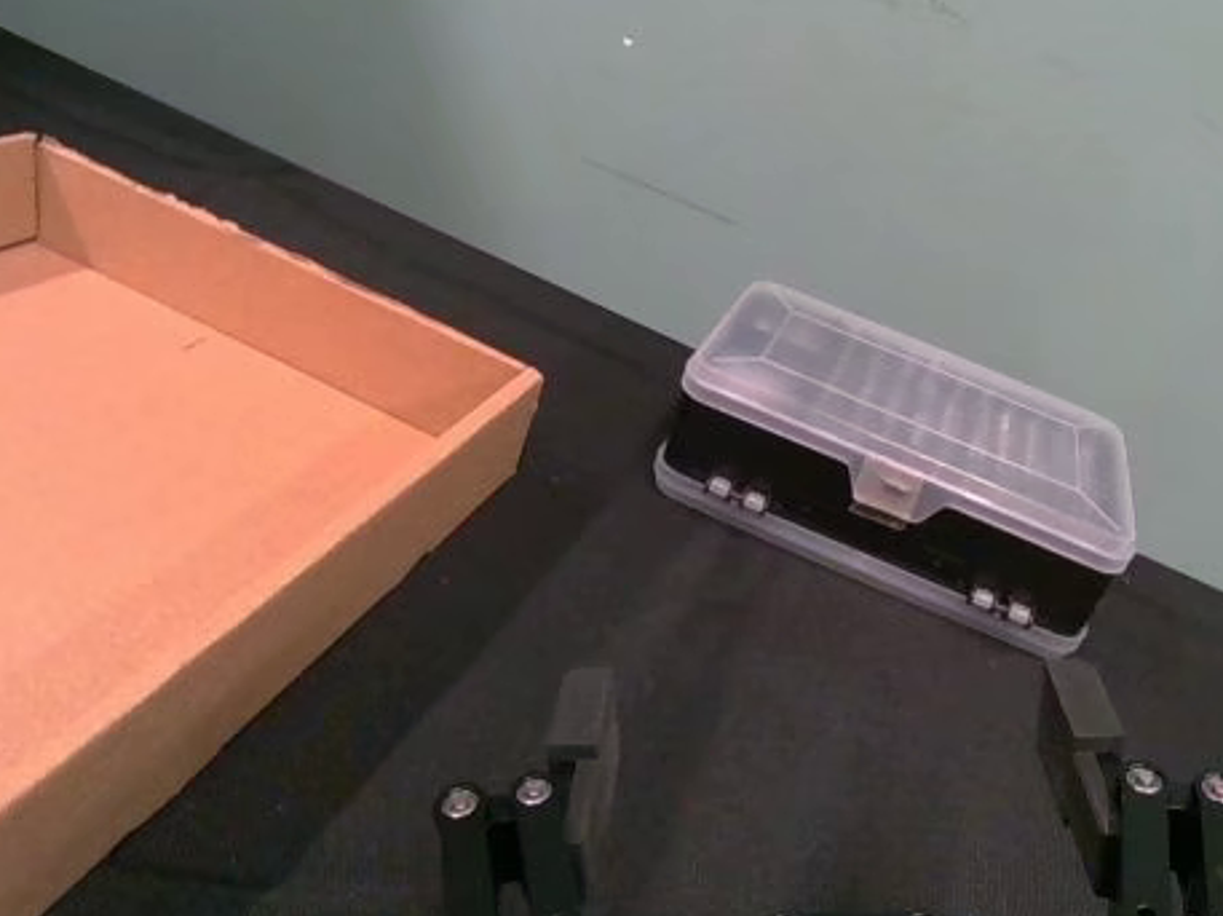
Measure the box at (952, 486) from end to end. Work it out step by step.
True span ≈ 15.0 cm
Endpoints: (683, 376), (1128, 559)
Span in pixels = sqrt((1128 - 683)^2 + (559 - 376)^2) = 481 px
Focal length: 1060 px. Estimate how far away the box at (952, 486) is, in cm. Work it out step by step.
Distance from the camera = focal length * true span / span in pixels = 1060 * 15.0 / 481 = 33.1 cm
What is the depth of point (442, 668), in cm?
27.0
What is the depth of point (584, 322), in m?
0.443
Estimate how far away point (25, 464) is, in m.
0.281
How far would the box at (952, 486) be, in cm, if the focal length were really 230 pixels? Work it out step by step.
Distance from the camera = focal length * true span / span in pixels = 230 * 15.0 / 481 = 7.2 cm
